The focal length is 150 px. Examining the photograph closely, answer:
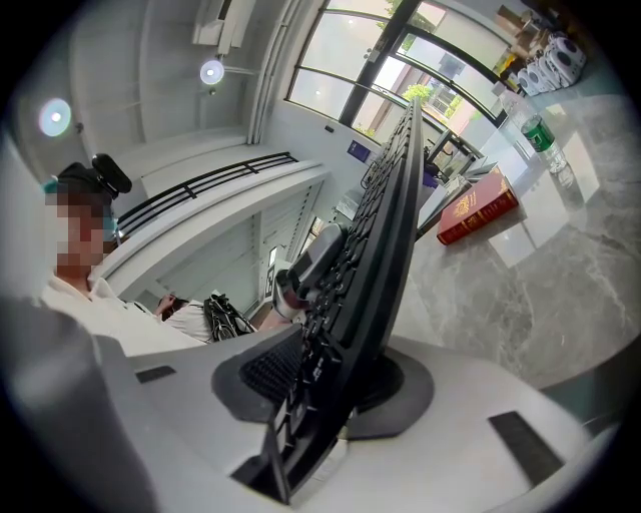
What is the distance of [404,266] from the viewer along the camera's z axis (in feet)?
0.254

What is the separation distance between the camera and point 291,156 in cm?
314.9

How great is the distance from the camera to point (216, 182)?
8.430ft

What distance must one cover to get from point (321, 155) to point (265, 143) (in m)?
1.463

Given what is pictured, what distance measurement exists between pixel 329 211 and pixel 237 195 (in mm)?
2051

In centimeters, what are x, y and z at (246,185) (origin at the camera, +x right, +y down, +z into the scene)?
(-140.3, -121.7, 252.2)

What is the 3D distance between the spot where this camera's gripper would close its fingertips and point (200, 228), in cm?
236.3

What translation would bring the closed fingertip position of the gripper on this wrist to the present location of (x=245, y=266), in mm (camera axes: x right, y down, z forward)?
(-1979, 326, 3575)

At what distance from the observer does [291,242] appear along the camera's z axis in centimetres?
467.5

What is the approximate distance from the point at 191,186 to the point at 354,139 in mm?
3373

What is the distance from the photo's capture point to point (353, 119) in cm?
244.1

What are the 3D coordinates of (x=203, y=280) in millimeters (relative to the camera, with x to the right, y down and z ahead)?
(-2365, 572, 2552)

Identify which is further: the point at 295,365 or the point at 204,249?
the point at 204,249

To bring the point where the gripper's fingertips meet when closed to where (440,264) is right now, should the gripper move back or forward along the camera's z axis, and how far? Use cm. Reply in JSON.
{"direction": "forward", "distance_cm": 32.4}

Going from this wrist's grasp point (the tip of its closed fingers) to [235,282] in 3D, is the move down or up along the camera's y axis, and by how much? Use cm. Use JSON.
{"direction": "down", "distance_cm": 73.9}

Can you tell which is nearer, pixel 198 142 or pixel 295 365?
pixel 295 365

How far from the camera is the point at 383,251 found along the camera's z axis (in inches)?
3.53

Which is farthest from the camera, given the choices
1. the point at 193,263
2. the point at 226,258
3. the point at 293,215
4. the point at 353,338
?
the point at 293,215

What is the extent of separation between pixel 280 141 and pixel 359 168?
6.249 feet

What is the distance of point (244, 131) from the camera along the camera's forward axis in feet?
9.679

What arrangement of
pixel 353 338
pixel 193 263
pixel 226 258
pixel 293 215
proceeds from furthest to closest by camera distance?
pixel 293 215 → pixel 226 258 → pixel 193 263 → pixel 353 338

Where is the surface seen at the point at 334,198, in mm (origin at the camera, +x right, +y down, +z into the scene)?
(264, -1206, 3370)

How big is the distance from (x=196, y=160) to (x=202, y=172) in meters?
0.614

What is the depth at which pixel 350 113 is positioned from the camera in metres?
2.384

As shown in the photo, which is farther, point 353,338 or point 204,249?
point 204,249

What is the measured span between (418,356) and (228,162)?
4.176 m

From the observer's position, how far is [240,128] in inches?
114.98
